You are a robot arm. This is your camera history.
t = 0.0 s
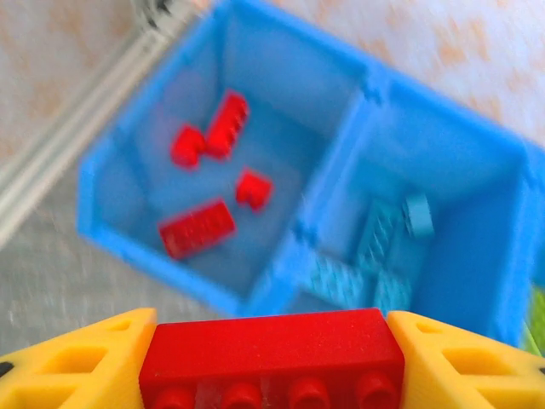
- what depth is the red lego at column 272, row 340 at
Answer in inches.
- Approximately 3.0 inches
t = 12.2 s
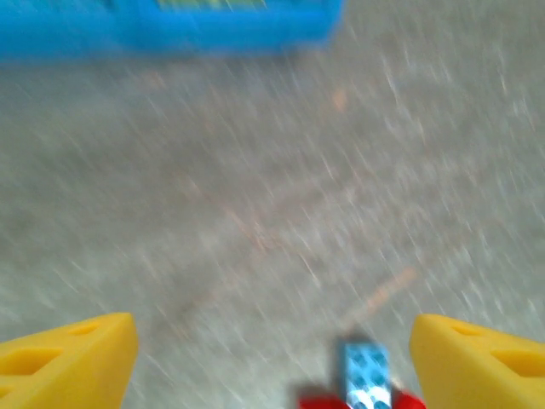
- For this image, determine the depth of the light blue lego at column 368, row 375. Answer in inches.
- Approximately 9.6 inches
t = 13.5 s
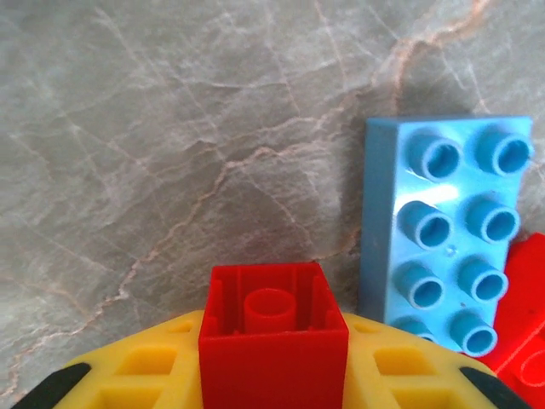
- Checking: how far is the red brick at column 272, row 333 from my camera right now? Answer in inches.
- Approximately 2.6 inches
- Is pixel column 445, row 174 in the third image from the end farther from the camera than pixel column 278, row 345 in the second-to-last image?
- Yes
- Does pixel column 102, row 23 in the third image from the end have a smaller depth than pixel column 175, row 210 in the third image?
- No
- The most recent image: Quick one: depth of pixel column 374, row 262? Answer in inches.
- Approximately 3.5 inches
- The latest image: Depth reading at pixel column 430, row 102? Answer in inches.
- Approximately 3.5 inches
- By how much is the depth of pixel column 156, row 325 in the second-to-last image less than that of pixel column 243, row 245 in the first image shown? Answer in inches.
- 3.4 inches
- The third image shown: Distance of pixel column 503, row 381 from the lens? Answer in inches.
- Approximately 2.3 inches
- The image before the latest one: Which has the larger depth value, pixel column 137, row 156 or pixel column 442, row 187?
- Pixel column 442, row 187
